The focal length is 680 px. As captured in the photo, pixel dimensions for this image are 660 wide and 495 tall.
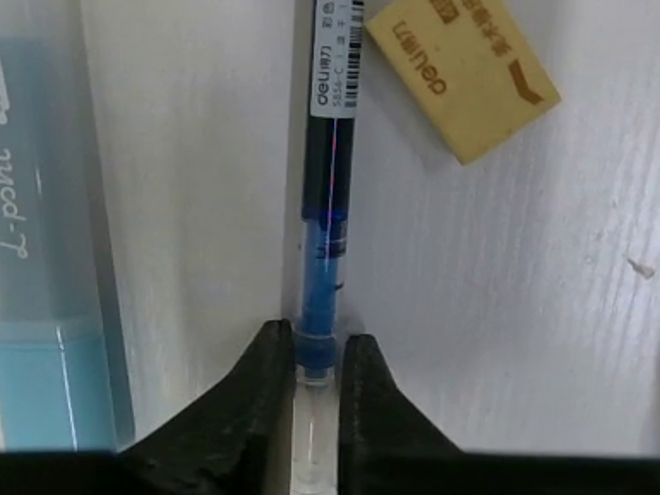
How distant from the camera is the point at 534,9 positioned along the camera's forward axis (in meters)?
0.128

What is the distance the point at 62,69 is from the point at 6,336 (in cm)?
5.5

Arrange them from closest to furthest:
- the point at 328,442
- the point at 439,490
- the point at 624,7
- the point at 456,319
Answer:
the point at 439,490 → the point at 328,442 → the point at 624,7 → the point at 456,319

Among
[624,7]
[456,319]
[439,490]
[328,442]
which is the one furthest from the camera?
[456,319]

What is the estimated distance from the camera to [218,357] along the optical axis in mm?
153

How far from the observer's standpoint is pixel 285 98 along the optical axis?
13.5 centimetres

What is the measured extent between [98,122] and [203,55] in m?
0.026

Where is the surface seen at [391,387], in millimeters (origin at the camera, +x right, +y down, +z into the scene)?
(10, 22, 106)

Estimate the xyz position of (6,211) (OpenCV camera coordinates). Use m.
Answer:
(-0.062, -0.007, 0.131)

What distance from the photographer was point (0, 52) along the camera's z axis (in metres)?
0.126

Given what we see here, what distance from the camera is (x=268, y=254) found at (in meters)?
0.145

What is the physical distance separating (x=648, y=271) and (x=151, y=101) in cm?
11.0

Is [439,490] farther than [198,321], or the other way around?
[198,321]

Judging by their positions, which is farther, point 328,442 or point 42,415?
point 42,415

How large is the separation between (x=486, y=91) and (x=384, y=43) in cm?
2.0

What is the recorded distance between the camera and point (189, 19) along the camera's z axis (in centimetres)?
13.2

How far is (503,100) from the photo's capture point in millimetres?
123

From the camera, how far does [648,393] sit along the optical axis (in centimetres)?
15.1

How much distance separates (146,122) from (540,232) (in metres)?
0.084

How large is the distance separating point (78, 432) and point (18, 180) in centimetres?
5.4

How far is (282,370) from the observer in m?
0.117

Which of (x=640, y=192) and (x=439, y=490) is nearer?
(x=439, y=490)

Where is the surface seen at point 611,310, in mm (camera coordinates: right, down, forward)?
(62, 14, 146)
